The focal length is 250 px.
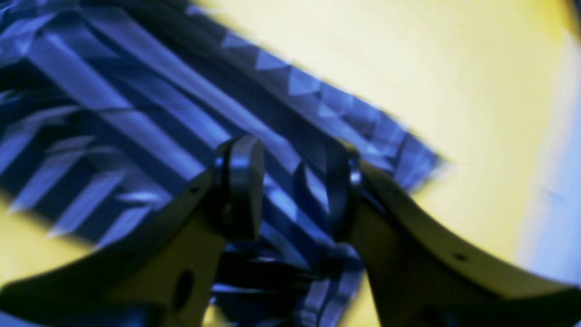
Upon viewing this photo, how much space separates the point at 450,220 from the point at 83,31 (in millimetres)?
372

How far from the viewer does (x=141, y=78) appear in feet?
0.613

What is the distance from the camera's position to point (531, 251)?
0.315m

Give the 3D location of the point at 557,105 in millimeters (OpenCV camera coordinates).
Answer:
(359, -79, 330)

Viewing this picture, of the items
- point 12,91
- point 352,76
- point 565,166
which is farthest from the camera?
point 565,166

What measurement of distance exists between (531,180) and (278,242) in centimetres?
33.9

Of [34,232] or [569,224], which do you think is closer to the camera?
[34,232]

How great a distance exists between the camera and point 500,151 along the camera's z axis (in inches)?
11.73

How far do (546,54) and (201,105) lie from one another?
0.440 m

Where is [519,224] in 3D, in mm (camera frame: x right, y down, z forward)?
(285, 76, 308)

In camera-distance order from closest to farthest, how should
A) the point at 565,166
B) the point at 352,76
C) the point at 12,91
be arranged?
1. the point at 12,91
2. the point at 352,76
3. the point at 565,166

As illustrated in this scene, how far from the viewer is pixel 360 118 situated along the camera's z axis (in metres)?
0.243

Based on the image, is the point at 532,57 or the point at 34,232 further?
the point at 532,57

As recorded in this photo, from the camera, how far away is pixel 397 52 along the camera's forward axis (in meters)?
0.254

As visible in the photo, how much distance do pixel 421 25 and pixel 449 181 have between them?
17.1 cm

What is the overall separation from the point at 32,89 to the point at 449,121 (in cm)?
36.5

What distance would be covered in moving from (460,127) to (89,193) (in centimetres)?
35.8

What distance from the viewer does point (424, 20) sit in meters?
0.263

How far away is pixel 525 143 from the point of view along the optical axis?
0.311m

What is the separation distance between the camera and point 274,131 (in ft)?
0.719

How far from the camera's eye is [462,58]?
0.279m

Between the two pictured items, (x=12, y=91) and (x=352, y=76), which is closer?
(x=12, y=91)

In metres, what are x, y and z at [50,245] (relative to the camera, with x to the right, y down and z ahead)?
(-0.172, 0.058, 0.175)
